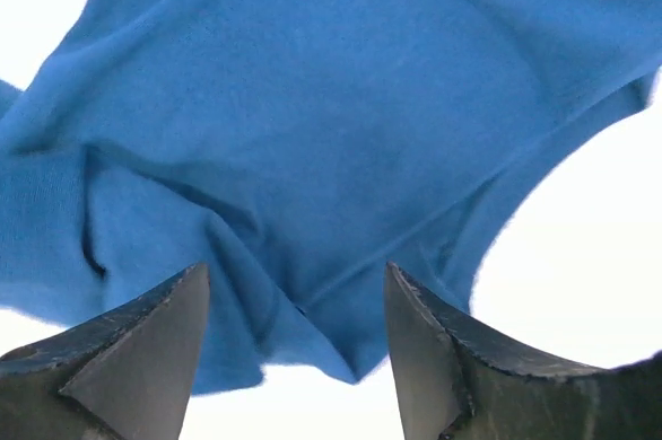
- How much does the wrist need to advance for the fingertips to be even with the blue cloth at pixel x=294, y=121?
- The blue cloth at pixel x=294, y=121 is 7.2 centimeters ahead.
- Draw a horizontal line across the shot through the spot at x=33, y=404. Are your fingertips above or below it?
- The fingertips appear above the spot at x=33, y=404 in the shot.
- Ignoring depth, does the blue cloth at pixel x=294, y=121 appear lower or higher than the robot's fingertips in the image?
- The blue cloth at pixel x=294, y=121 is higher in the image.
